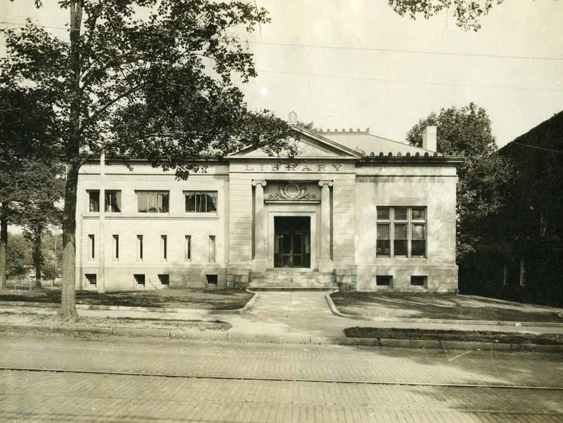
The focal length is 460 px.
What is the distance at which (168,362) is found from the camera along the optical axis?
9129mm

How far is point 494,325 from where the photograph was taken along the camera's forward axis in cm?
1450

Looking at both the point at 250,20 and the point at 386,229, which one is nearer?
the point at 250,20

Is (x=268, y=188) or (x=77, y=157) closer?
(x=77, y=157)

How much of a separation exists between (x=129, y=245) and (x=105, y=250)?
151 centimetres

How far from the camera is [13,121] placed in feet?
42.2

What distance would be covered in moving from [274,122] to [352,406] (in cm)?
949

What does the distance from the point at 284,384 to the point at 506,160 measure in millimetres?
26892

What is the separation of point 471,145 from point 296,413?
30.3 meters

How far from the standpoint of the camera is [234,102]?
13812mm

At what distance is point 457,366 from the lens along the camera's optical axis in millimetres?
9491

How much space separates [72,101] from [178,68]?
2.90 m

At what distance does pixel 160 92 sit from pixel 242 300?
399 inches

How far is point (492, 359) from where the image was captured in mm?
10272

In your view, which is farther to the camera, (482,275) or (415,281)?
(482,275)

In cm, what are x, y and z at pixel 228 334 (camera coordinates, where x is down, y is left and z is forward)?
(320, 138, 1205)

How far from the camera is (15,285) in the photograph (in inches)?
1545

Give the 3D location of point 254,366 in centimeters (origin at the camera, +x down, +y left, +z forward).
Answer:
(302, 52, 902)

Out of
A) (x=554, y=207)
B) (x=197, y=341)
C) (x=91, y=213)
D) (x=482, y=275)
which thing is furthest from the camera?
(x=482, y=275)

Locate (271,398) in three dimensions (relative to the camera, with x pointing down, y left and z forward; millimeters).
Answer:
(2830, 143, 6990)

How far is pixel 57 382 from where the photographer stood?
753cm

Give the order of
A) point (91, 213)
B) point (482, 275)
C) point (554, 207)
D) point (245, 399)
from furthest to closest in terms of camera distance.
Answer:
point (482, 275) → point (91, 213) → point (554, 207) → point (245, 399)

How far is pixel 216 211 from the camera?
28.1m
